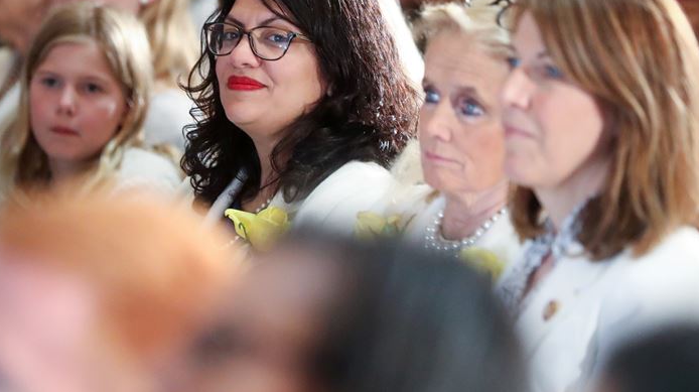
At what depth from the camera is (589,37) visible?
277 cm

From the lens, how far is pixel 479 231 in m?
3.35

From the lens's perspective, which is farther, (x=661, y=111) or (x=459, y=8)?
(x=459, y=8)

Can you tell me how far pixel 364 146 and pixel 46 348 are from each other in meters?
2.70

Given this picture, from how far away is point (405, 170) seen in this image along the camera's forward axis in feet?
12.9

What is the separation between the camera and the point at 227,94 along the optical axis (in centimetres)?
434

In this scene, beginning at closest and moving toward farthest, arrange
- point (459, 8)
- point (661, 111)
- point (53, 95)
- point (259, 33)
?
1. point (661, 111)
2. point (459, 8)
3. point (259, 33)
4. point (53, 95)

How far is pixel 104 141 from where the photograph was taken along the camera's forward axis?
5739mm

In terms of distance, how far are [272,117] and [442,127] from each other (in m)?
1.03

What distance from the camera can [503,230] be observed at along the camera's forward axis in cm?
330

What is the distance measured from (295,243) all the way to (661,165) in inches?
45.4

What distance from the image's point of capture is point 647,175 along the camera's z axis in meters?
2.74

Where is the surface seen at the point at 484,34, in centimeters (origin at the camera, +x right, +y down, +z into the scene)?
(18, -21, 326)

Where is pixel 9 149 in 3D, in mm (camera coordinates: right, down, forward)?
(-819, -112, 6051)

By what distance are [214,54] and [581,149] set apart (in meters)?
1.79

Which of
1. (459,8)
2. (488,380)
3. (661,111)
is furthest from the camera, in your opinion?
(459,8)

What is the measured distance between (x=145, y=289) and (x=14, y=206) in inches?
26.5

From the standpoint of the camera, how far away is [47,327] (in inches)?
63.1

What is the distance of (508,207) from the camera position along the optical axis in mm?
3236

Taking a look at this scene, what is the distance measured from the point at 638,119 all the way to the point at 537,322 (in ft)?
0.90

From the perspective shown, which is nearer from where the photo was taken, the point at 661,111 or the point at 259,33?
the point at 661,111

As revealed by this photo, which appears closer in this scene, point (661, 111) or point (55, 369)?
point (55, 369)

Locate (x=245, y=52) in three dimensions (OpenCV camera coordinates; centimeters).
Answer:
(-18, -24, 429)
